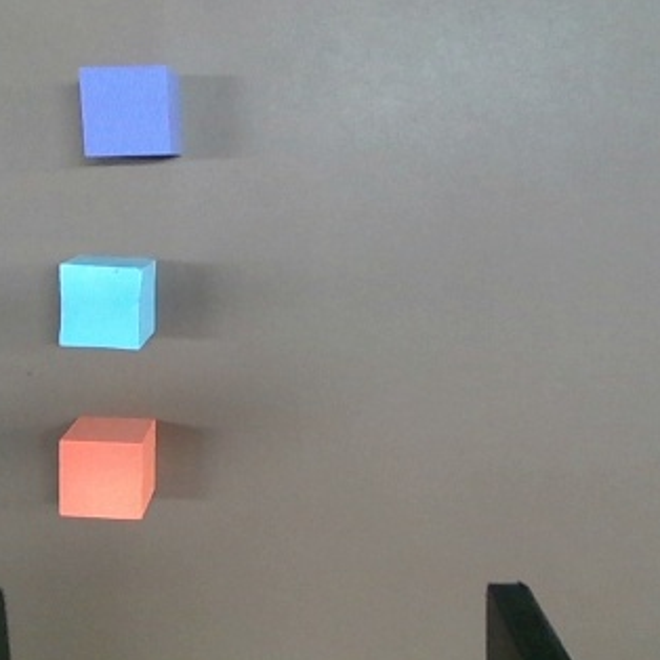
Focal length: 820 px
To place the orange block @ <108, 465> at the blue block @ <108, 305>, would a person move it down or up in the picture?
up
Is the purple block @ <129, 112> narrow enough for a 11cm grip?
Yes
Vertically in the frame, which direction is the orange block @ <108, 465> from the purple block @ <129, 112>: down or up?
down
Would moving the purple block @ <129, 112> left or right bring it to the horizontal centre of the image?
right
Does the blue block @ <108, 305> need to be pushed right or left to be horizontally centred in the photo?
right
